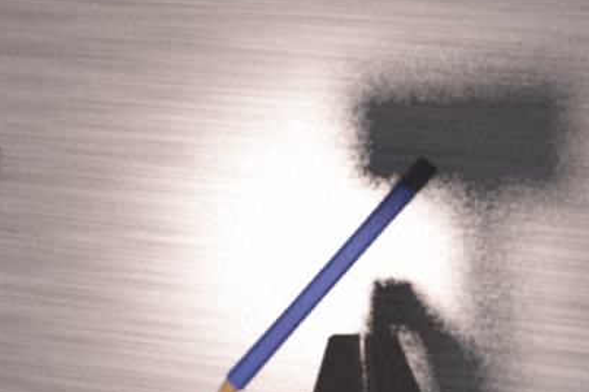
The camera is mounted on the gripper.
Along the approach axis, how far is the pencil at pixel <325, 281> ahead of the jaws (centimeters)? 5.9 cm
